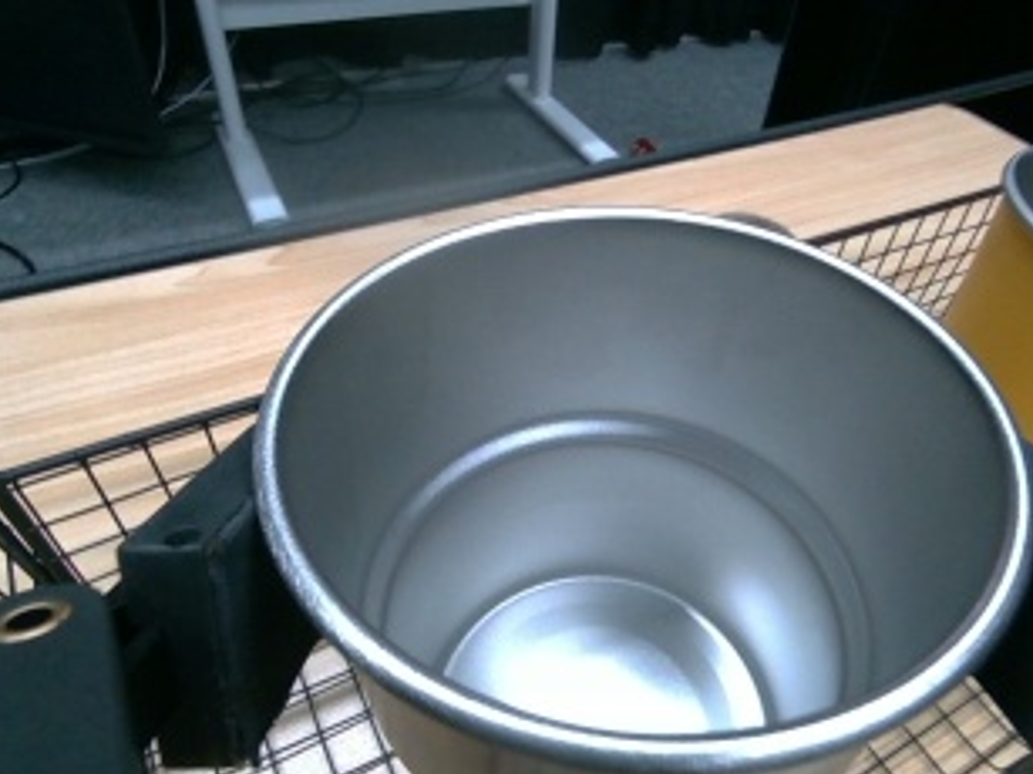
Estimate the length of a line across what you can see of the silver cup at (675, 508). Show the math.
Physical size ≈ 6.5 cm
Edge pixels: (260, 508), (1027, 508)
Size in the image = 1027 − 260 = 767 px
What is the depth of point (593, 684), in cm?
12.9
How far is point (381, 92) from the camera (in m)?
1.839
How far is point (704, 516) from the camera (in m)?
0.127
